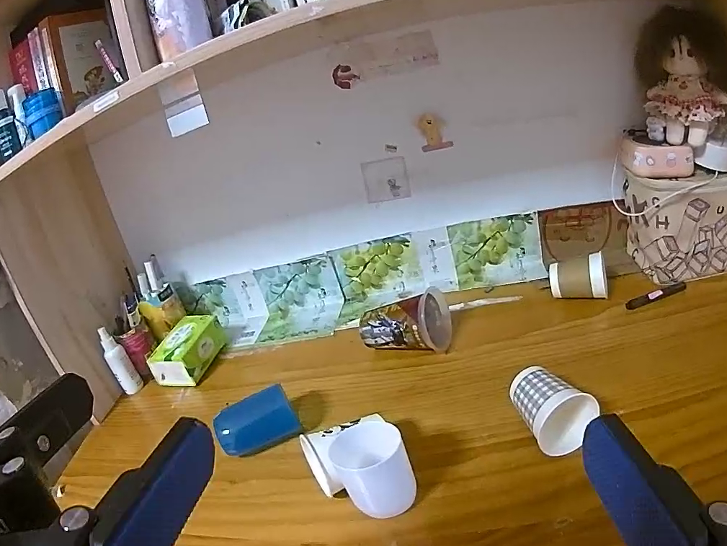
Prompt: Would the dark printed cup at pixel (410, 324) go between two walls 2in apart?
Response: No.

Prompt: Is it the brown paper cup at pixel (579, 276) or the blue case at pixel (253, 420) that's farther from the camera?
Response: The brown paper cup is deeper.

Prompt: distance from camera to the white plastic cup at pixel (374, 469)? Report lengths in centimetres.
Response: It's 34.8cm away.

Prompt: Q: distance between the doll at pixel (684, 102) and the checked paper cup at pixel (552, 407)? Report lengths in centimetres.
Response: Around 47.5cm, point to point.

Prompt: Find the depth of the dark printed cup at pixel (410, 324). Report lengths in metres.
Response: About 0.577m from the camera.

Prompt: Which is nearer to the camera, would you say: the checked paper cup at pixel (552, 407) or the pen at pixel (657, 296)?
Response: I'd say the checked paper cup.

